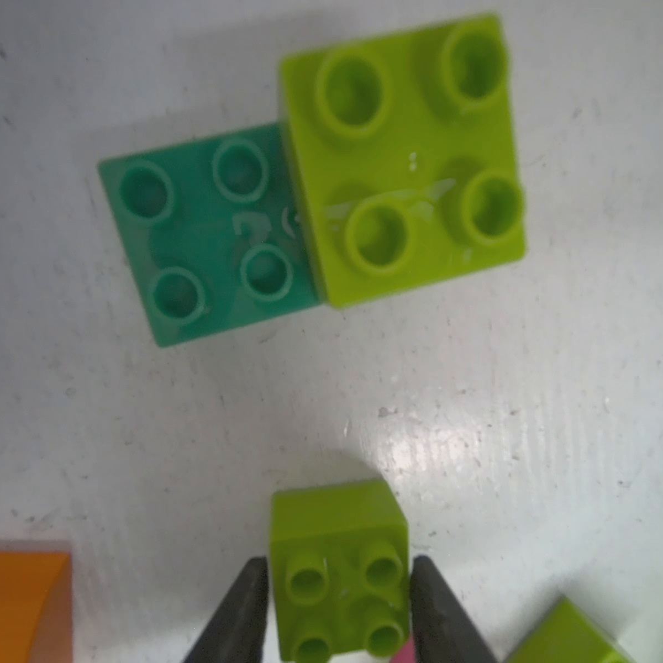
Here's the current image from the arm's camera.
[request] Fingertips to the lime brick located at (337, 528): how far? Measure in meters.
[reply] 0.019
